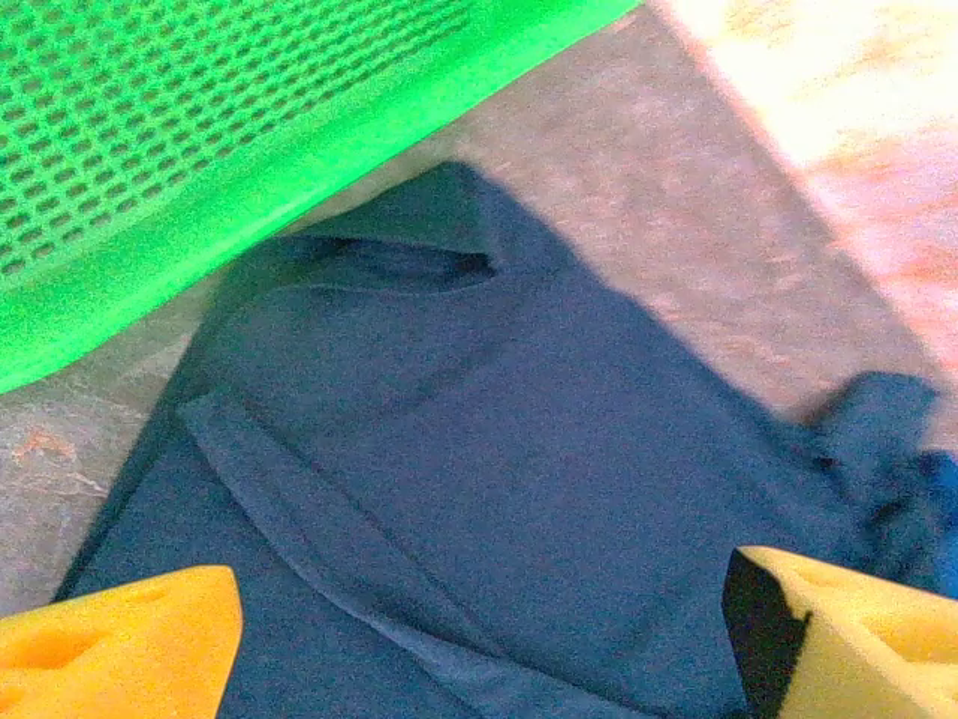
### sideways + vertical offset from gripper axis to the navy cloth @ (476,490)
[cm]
0.1 centimeters left, 12.7 centimeters down

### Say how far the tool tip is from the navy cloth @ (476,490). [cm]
22.4 centimeters

